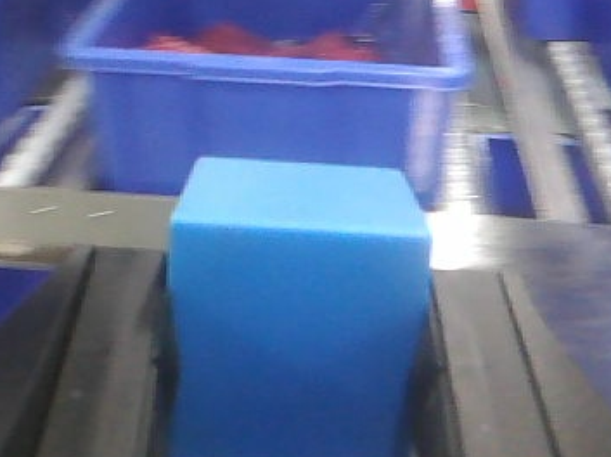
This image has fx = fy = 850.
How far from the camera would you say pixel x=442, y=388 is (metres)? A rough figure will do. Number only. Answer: 0.10
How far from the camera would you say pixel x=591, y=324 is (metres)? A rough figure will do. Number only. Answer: 0.64
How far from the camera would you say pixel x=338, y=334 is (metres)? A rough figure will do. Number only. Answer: 0.11
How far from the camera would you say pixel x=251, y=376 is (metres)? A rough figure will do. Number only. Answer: 0.12
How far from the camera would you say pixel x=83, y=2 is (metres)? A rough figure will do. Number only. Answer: 1.09
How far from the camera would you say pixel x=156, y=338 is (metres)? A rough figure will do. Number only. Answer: 0.10
